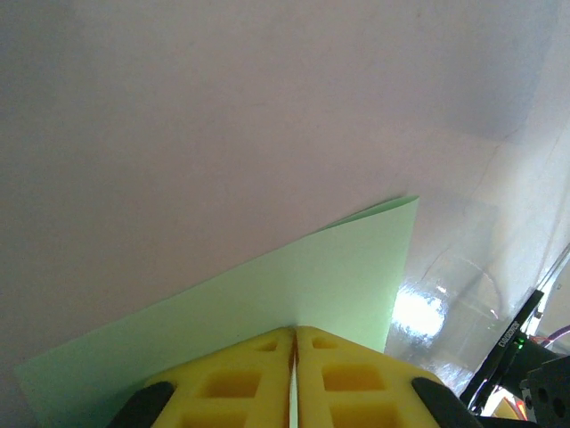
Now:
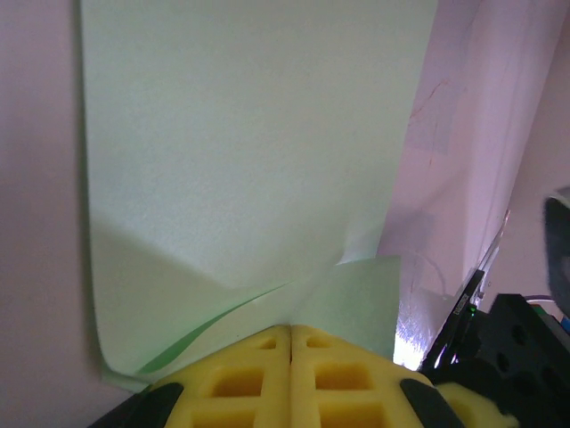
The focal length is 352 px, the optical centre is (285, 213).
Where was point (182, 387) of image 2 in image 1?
on the gripper
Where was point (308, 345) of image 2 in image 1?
on the gripper
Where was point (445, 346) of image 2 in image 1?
[484, 381]
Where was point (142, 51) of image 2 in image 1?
out of view
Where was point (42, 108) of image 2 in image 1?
out of view
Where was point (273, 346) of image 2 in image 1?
on the gripper
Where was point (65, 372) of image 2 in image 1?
out of view
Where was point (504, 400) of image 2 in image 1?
out of view
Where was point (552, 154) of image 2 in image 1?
out of view
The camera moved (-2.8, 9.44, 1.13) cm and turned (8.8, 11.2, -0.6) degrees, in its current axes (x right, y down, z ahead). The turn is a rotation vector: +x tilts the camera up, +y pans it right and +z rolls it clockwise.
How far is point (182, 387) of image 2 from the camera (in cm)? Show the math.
Match in image 1: it moves with the camera, so can't triangulate
Depth by eye ≈ 6.3 cm
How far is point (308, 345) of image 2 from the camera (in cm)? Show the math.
Match in image 1: it moves with the camera, so can't triangulate
Depth by eye ≈ 8.1 cm
